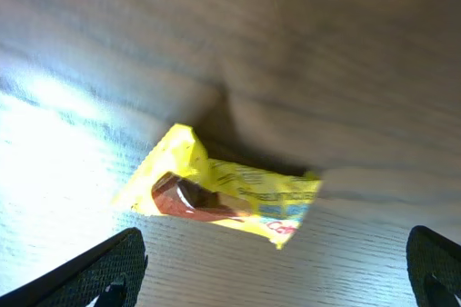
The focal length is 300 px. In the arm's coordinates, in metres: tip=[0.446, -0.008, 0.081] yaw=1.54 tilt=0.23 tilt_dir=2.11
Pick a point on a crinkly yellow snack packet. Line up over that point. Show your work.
Crinkly yellow snack packet: at (254, 201)
Going straight down, the gripper lands at: (242, 157)
Error right in the image ≈ 0.004 m
Error up in the image ≈ -0.017 m
Image right, in the arm's axes = (cos(yaw), sin(yaw)) = (cos(1.54), sin(1.54)) = (0.031, 1.000)
Image up, in the arm's axes = (-sin(yaw), cos(yaw)) = (-1.000, 0.031)
Move = error right · image right + error up · image up = 0.004 · (0.031, 1.000) + (-0.017) · (-1.000, 0.031) = (0.017, 0.003) m
Target = tip + move = (0.446, -0.008) + (0.017, 0.003) = (0.463, -0.005) m
Length of the move = √(0.017² + 0.003²) = 0.017 m
Lined up before the move (within 0.02 m)? 0.017 < 0.02, so yes
